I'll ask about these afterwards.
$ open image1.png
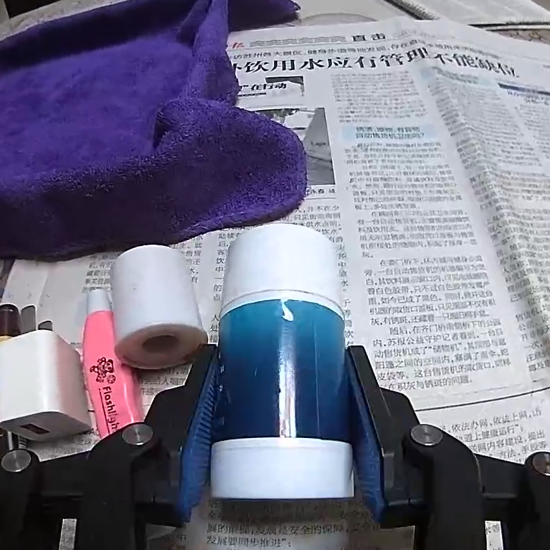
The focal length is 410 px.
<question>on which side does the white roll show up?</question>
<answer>Left</answer>
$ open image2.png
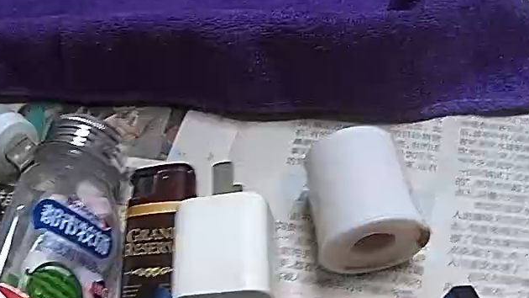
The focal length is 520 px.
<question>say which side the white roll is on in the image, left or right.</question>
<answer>Right</answer>
